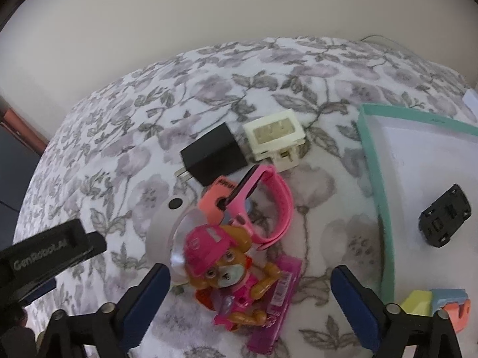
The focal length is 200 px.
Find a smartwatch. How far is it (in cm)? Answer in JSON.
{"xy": [266, 174], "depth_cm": 16.7}
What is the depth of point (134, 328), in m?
0.063
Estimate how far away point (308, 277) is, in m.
0.148
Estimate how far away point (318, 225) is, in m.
0.161
